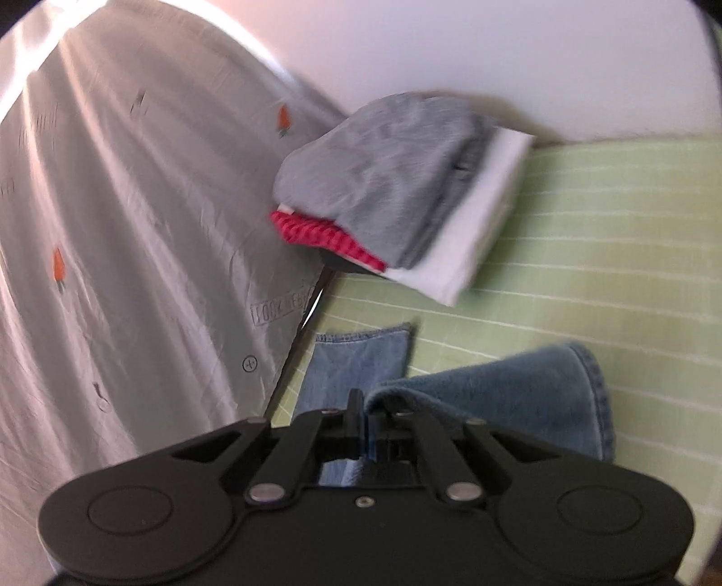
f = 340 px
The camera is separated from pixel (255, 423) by 81 mm.
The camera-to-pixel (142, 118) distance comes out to 334 mm.
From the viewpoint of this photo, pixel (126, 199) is 355 mm away.
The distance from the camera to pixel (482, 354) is 309 mm.
